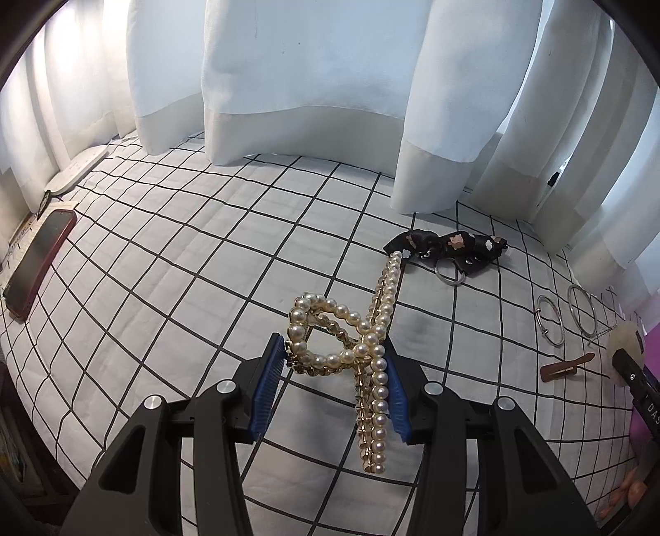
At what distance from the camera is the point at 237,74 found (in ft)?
0.549

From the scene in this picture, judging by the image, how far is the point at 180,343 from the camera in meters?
0.140

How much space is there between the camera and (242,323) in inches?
6.04

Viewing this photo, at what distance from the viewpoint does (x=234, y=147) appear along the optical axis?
0.786 feet

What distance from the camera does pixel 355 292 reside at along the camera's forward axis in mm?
174

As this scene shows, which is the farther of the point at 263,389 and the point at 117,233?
the point at 117,233

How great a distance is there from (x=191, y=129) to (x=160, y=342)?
32.2cm

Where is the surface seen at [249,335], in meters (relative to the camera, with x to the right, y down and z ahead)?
(-0.050, 0.037, 0.150)

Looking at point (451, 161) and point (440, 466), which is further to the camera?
point (451, 161)

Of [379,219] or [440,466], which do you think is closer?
[440,466]

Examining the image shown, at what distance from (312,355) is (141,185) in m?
0.294

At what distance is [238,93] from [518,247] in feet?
1.092

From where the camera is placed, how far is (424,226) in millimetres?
222

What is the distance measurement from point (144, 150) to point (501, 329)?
498 mm

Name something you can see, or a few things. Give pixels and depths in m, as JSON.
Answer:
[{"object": "gold-toned metal clip", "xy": [363, 351], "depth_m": 0.099}]

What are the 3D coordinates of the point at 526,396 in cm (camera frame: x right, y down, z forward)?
(15.0, 9.2, 13.3)

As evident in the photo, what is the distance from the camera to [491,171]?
0.701ft

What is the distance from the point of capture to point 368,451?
94mm
